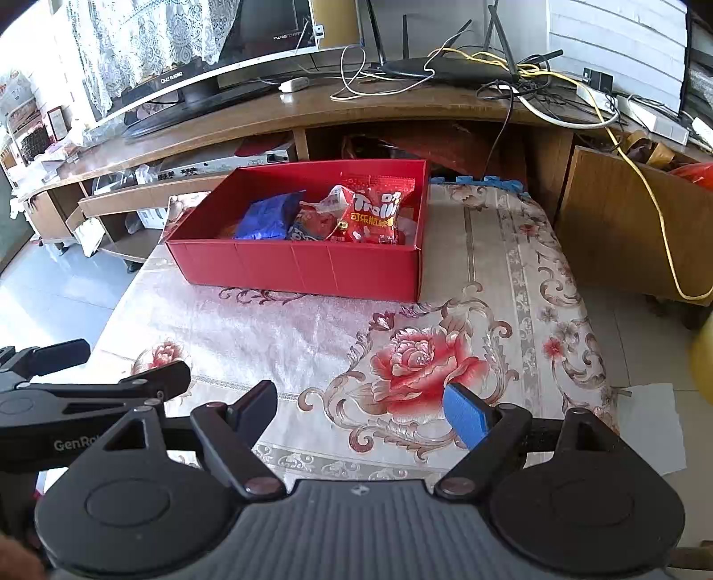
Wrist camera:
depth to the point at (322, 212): 14.7 inches
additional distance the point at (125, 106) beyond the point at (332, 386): 13.1 inches
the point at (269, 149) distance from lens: 19.1 inches
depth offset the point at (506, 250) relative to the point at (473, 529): 12.1 inches
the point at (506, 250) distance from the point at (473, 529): 14.1 inches
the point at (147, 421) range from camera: 2.8 inches
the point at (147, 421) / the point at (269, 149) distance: 20.2 inches
